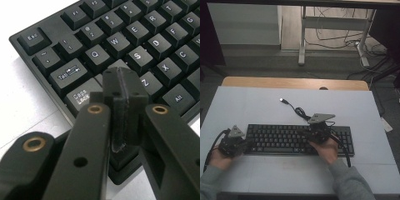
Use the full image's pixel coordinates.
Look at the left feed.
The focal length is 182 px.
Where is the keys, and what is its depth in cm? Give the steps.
Position in the image: (161, 46)
Edge pixels: (150, 38), (167, 55)
Size in the image = sqrt((167 - 150)^2 + (55 - 38)^2) = 24 px
Real size ≈ 1.7 cm
Distance from the camera = focal length * real size / size in the image = 182 * 1.7 / 24 = 12.9 cm
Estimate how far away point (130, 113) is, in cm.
7.5
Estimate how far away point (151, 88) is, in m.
0.118
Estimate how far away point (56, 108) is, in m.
0.132
